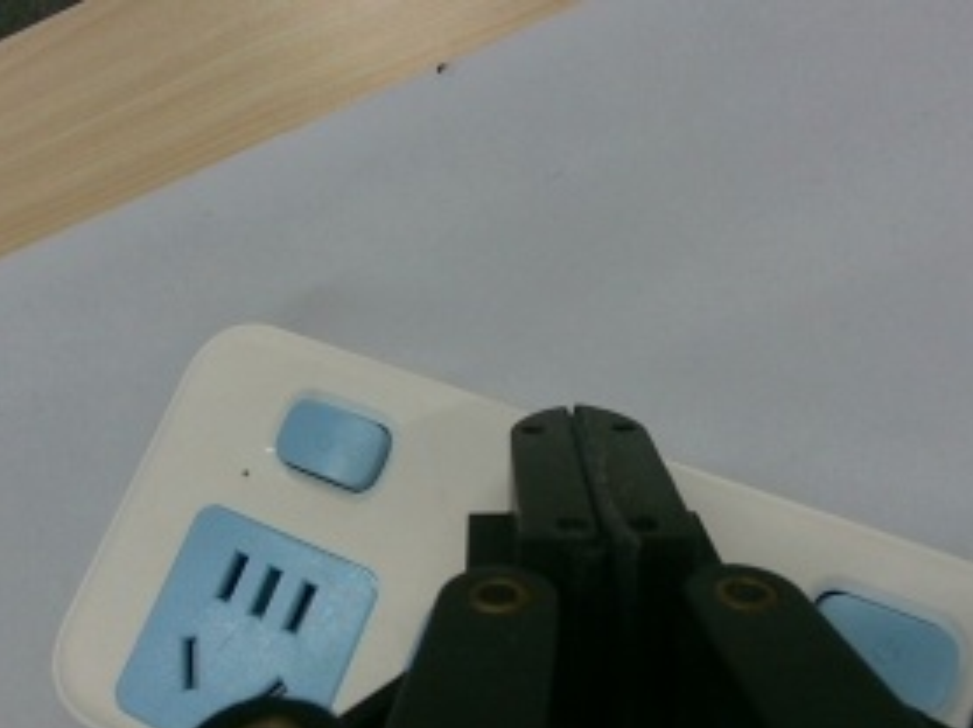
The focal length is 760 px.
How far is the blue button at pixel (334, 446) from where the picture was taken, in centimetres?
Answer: 11.9
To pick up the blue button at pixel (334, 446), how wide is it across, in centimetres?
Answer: 1.1
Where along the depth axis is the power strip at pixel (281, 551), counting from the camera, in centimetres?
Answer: 11.7
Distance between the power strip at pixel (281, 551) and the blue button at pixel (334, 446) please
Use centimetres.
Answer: 1.8
